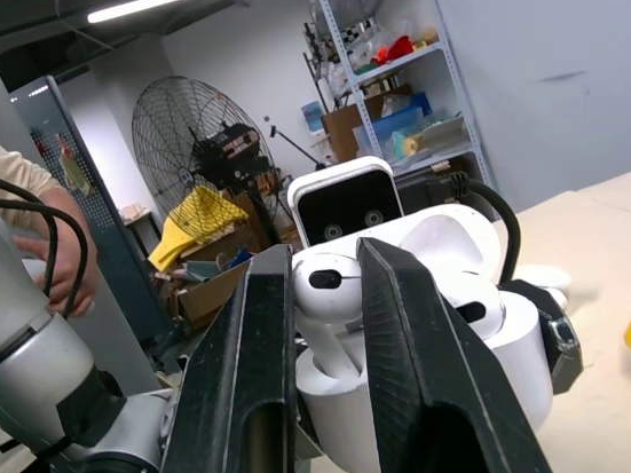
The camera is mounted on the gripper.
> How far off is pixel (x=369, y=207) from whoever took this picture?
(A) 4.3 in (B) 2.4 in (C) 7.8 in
(C) 7.8 in
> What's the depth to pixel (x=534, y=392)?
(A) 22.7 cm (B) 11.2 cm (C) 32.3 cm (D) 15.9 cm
(B) 11.2 cm
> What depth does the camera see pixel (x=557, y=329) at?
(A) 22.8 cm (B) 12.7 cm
(B) 12.7 cm
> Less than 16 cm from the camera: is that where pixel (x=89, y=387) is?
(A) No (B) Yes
(A) No
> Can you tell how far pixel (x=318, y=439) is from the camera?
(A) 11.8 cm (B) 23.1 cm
(A) 11.8 cm
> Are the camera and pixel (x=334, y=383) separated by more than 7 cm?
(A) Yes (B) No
(A) Yes
